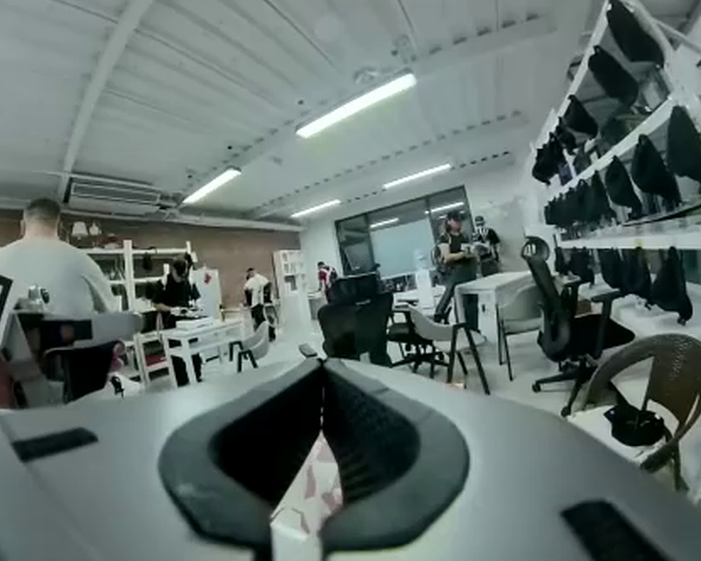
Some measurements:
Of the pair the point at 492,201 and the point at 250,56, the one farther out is the point at 492,201.
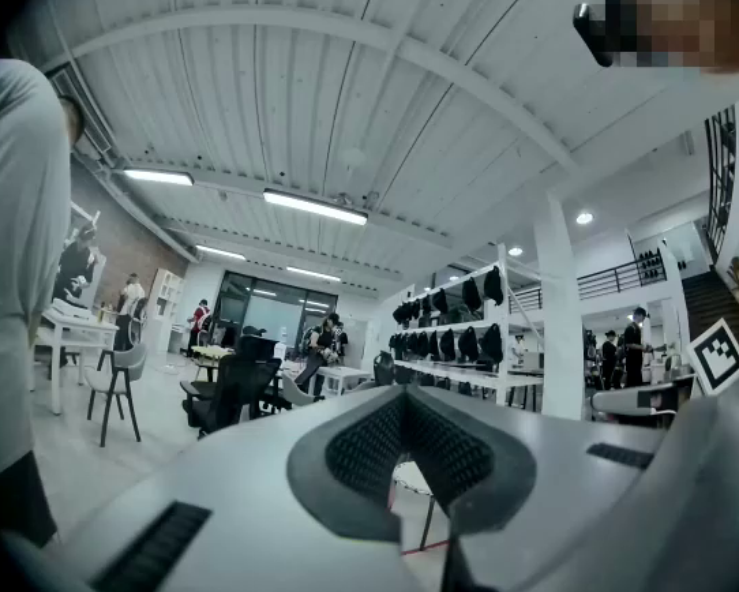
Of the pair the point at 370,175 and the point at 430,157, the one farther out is the point at 370,175.
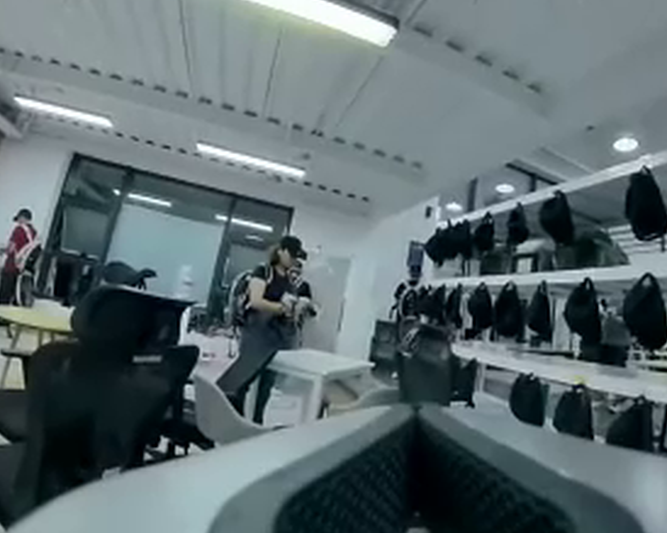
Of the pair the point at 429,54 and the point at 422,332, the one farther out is the point at 429,54.
